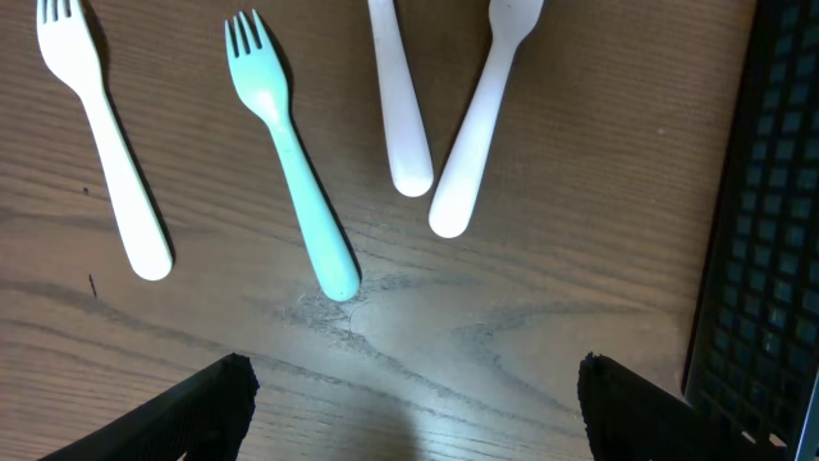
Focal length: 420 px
### tool tip to the white spoon at x=507, y=21, distance please
I need it in metres. Answer in a sentence.
From the end effector fingertips to the white spoon at x=507, y=21 it is 0.185 m.

### What translation, sideways and vertical only, points the jaws at the white handle at x=407, y=147 (metres)? Answer in a sentence.
The horizontal and vertical correction to target the white handle at x=407, y=147 is 0.002 m left and 0.016 m up.

### How far do the fingertips need to slide left or right to match up with the white fork at x=64, y=36 (metres)? Answer in a sentence.
To be in line with the white fork at x=64, y=36, the fingertips should slide 0.174 m left.

